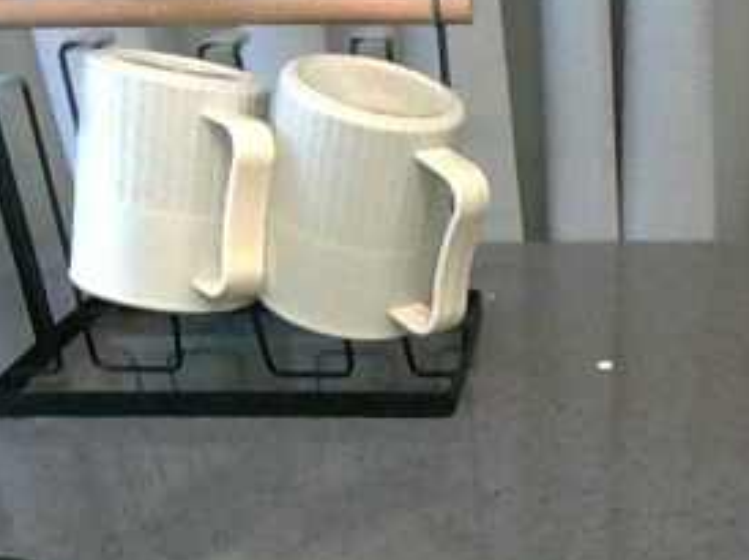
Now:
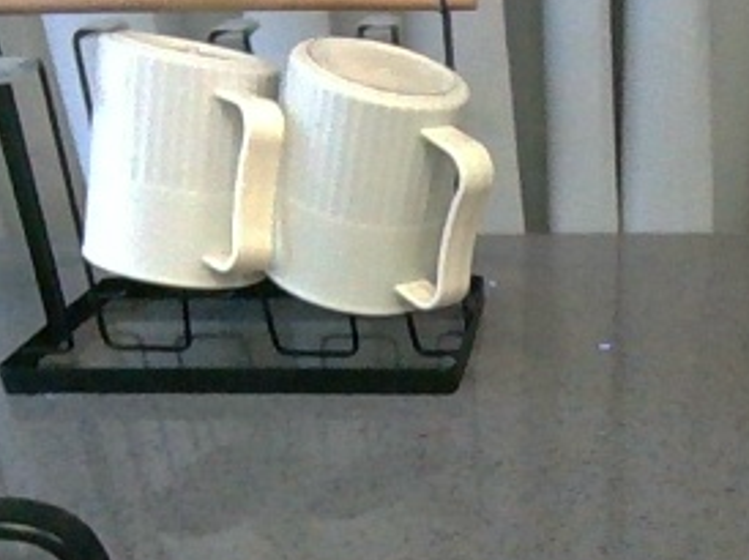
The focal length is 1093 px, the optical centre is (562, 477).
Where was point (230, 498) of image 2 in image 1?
[222, 532]
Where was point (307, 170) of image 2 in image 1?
[298, 193]
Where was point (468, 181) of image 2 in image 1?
[464, 205]
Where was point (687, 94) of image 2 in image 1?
[689, 100]
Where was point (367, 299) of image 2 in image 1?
[361, 323]
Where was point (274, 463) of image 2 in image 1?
[267, 493]
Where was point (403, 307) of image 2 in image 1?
[398, 331]
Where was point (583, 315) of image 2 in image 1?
[583, 331]
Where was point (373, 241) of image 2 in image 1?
[366, 265]
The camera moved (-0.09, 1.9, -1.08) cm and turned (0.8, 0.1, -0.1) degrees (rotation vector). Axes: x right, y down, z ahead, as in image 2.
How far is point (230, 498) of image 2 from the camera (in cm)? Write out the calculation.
Match in image 1: (222, 532)
Lens distortion: small
Corrected for the turn = (222, 532) rotated by (-0.8, -0.1, 0.1) degrees = (220, 547)
Disparity in y = 547 - 498 = 49 px
Pixels from centre = 547 - 477 = 70 px
Depth = (focal length * move down - pixels from centre * move ahead) / disparity = (1093 * 1.9 - 70 * (-1.08)) / 49 = (2076.7 - (-75.6)) / 49 = 2152.3 / 49 = 43.9 cm
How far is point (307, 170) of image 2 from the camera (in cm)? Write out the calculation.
Match in image 1: (298, 193)
Lens distortion: small
Corrected for the turn = (298, 193) rotated by (-0.8, -0.1, 0.1) degrees = (297, 209)
Disparity in y = 209 - 170 = 39 px
Pixels from centre = 209 - 477 = -268 px
Depth = (focal length * move down - pixels from centre * move ahead) / disparity = (1093 * 1.9 - (-268) * (-1.08)) / 39 = (2076.7 - 289.44) / 39 = 1787.26 / 39 = 45.8 cm
